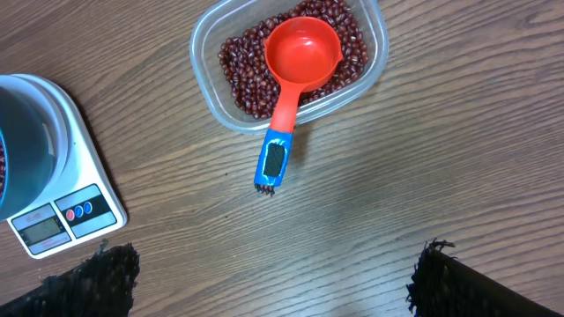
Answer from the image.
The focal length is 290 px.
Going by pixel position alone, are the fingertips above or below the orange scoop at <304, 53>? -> below
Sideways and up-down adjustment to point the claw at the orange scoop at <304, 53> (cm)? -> 2.2 right; 4.9 up
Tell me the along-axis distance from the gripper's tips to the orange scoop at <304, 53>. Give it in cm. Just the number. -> 21.1
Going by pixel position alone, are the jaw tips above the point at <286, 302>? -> yes
